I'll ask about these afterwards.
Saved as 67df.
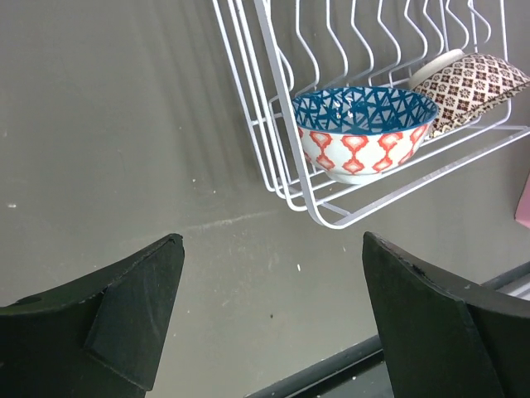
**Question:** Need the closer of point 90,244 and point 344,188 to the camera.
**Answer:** point 90,244

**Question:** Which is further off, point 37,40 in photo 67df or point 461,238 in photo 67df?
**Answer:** point 461,238 in photo 67df

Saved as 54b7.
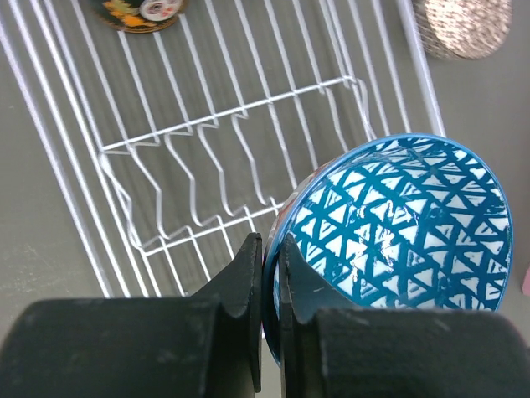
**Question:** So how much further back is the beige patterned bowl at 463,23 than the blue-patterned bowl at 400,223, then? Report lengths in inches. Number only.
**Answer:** 7.1

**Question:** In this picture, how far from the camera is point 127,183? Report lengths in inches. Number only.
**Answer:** 13.1

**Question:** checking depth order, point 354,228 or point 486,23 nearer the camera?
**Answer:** point 354,228

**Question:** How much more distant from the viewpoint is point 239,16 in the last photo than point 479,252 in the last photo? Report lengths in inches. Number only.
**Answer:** 7.4

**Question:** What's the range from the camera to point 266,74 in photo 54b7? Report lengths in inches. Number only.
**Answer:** 14.1

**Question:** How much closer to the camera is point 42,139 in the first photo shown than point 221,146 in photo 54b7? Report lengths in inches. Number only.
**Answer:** 4.9

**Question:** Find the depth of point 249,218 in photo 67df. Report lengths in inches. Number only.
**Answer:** 12.1

